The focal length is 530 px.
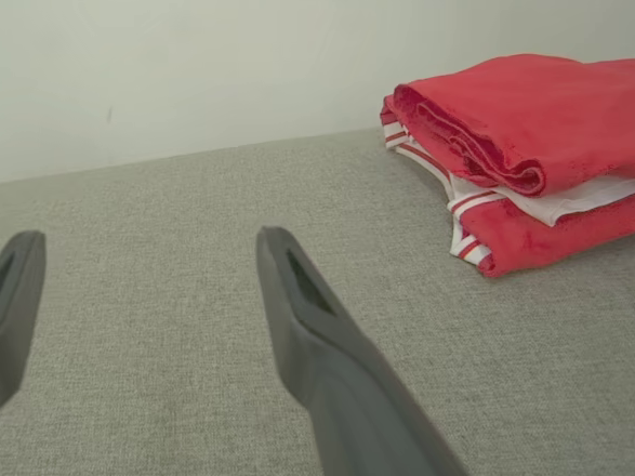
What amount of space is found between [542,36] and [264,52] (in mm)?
287

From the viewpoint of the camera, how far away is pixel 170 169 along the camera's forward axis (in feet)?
1.387

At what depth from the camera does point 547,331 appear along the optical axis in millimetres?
261

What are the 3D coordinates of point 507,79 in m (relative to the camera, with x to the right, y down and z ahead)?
(0.115, -0.099, 0.370)

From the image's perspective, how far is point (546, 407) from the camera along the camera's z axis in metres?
0.230

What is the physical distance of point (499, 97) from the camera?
34.4cm

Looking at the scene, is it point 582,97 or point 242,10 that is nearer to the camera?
point 582,97

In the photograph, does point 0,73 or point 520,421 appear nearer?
point 520,421

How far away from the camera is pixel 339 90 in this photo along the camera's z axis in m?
0.607

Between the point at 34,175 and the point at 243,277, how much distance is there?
43.8 cm

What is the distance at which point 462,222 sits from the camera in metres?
0.309

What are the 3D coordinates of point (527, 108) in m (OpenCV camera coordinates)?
(0.111, -0.071, 0.327)

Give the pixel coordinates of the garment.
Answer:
(612,147)

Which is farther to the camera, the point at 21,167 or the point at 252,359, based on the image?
the point at 21,167

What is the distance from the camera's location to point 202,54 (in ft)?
1.832

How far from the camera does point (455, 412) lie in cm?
22.5

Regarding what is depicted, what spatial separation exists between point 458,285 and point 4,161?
53.8 cm

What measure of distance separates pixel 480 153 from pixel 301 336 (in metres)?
0.252
